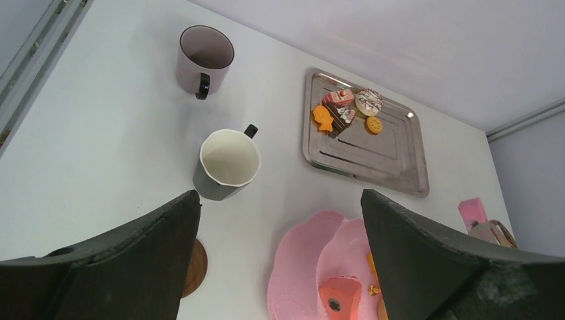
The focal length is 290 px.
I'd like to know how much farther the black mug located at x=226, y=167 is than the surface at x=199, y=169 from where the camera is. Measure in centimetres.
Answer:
Measured from the camera, the black mug located at x=226, y=167 sits behind the surface at x=199, y=169 by 9.0 centimeters.
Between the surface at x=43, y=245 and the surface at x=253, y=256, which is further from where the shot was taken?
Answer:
Of the surface at x=253, y=256 and the surface at x=43, y=245, the camera is farther from the surface at x=253, y=256.
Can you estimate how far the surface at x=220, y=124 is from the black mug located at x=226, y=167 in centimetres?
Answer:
The surface at x=220, y=124 lies at a distance from the black mug located at x=226, y=167 of about 9.6 centimeters.
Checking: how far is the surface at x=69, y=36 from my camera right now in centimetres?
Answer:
The distance from the camera to the surface at x=69, y=36 is 46.7 centimeters.
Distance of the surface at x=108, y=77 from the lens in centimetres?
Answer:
The surface at x=108, y=77 has a depth from the camera of 46.8 centimeters.
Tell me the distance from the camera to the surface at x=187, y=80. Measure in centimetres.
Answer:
From the lens, the surface at x=187, y=80 is about 48.7 centimeters away.
